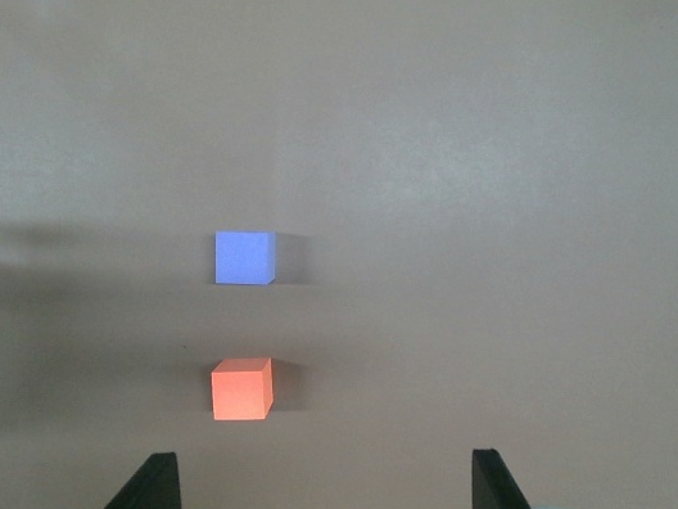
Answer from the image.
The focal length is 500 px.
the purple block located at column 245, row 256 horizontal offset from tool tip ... Left by 4.5 inches.
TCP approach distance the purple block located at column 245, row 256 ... 16.5 inches.
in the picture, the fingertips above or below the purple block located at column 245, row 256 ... Below.
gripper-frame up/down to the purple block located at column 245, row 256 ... Up by 1.5 inches.
